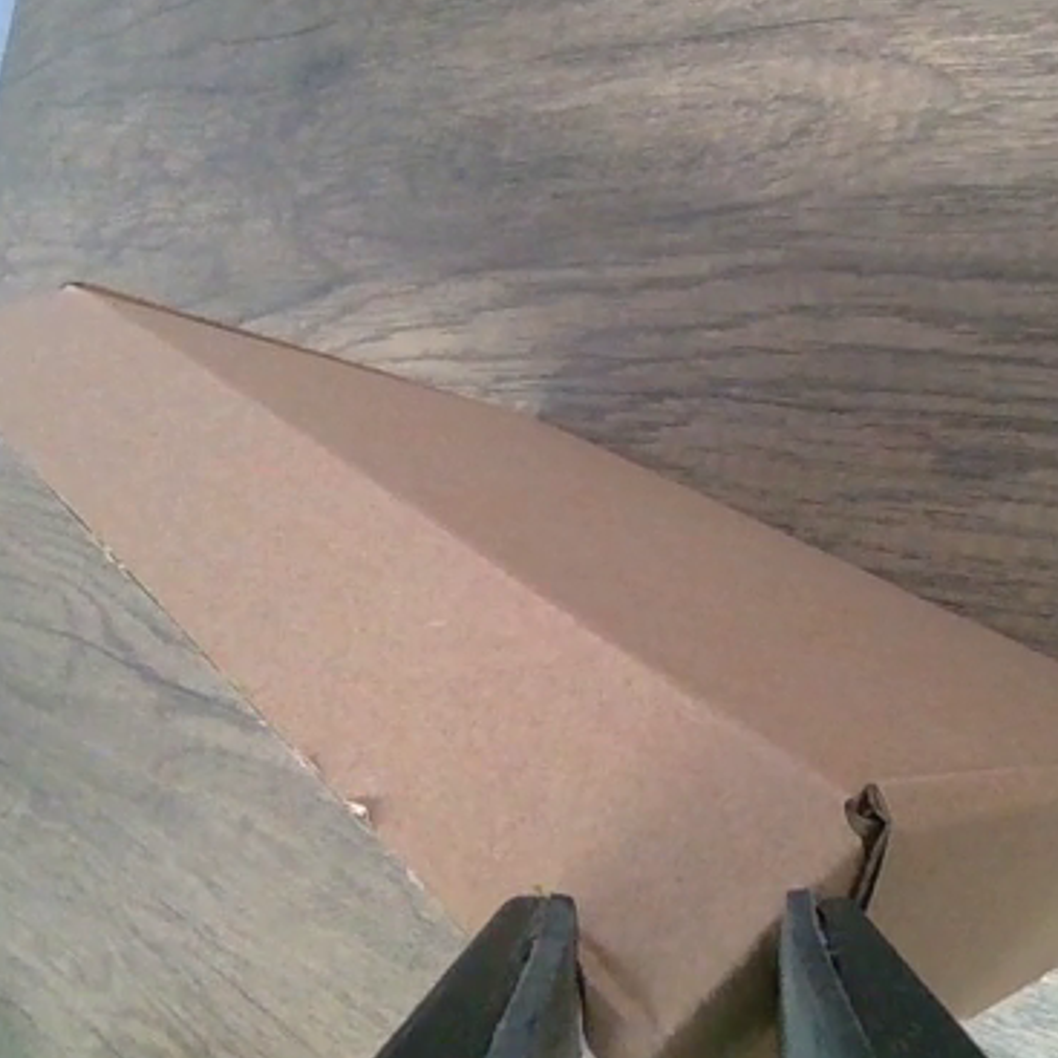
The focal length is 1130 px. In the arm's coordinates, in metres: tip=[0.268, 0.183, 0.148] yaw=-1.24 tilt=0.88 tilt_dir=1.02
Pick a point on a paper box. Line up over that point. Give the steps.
Paper box: at (580, 681)
Where the gripper would land: (679, 965)
Gap right in the image: about -0.016 m
Gap up in the image: about 0.025 m
Image right, in the arm's axes = (cos(yaw), sin(yaw)) = (cos(-1.24), sin(-1.24)) = (0.325, -0.946)
Image up, in the arm's axes = (-sin(yaw), cos(yaw)) = (0.946, 0.325)
Move = gap right * image right + gap up * image up = -0.016 * (0.325, -0.946) + 0.025 * (0.946, 0.325) = (0.018, 0.023) m
New position = tip + move = (0.268, 0.183) + (0.018, 0.023) = (0.286, 0.206) m
Length of the move = sqrt(0.018^2 + 0.023^2) = 0.029 m
Already lined up (within 0.02 m)? 0.029 >= 0.02, so no
